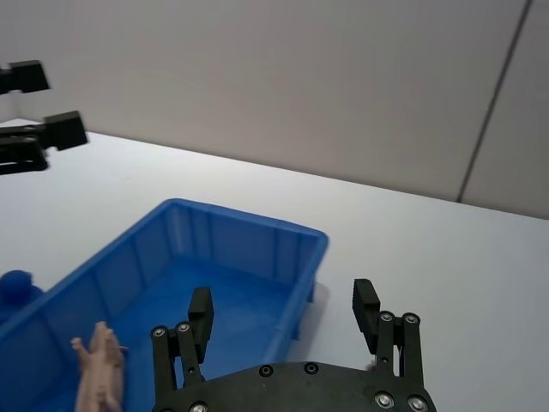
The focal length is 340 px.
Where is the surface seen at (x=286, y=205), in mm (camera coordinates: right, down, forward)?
(18, -1, 477)

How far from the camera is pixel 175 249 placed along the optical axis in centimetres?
37.4

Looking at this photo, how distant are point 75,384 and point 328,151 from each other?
43.5 cm

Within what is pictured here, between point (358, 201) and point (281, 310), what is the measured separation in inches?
8.71

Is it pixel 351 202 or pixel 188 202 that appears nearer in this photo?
pixel 188 202

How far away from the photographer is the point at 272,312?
320mm

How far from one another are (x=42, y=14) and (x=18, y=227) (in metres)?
0.406

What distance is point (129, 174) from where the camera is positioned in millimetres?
552

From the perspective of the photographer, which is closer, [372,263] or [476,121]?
[372,263]

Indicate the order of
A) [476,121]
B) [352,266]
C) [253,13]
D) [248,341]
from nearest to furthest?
[248,341] < [352,266] < [476,121] < [253,13]

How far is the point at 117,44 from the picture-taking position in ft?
1.884

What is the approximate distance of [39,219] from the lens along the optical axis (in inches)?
17.98

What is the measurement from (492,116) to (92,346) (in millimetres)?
503

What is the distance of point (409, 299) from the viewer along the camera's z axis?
0.339m

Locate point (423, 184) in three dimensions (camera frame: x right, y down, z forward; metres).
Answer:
(0.227, -0.032, 0.510)

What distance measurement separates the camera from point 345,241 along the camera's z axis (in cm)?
41.3

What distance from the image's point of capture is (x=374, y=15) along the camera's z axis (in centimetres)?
42.3

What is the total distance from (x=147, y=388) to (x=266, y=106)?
1.376ft

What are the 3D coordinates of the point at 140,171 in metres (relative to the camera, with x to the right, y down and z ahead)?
(-0.222, -0.059, 0.562)

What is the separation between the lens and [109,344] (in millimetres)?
247

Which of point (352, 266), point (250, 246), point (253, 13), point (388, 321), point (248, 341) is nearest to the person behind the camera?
point (388, 321)

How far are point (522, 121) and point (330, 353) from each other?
374 millimetres

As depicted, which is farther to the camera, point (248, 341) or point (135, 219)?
point (135, 219)
